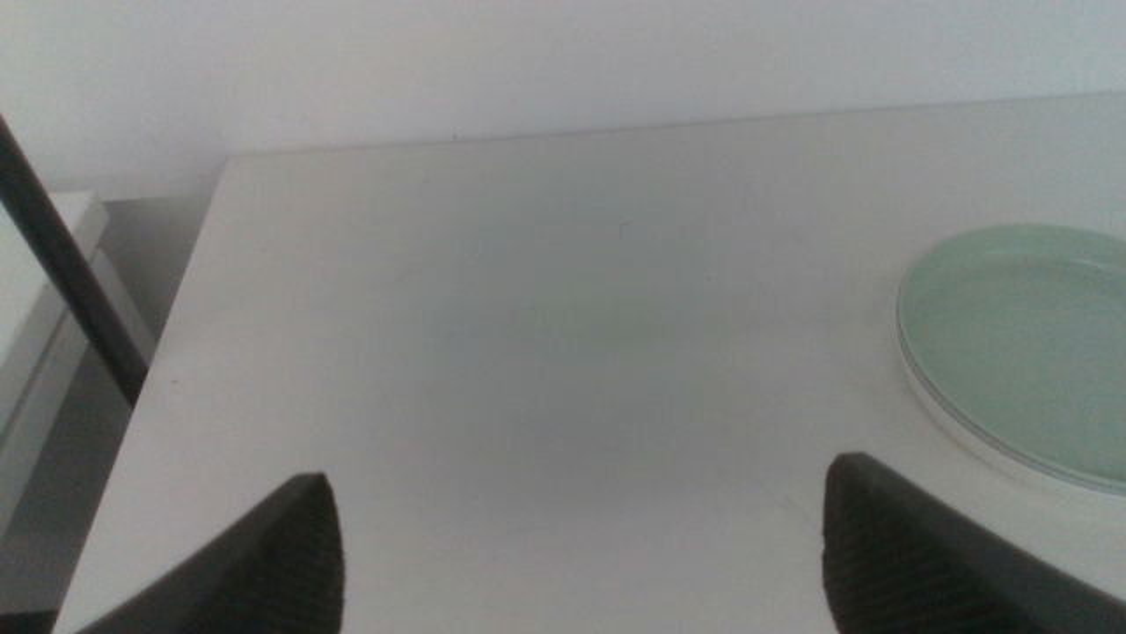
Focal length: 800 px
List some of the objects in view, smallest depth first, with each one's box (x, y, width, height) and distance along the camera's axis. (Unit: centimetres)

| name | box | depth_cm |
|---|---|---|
| black pole | [0, 116, 148, 289] | 36.7 |
| green plate | [899, 225, 227, 268] | 44.4 |

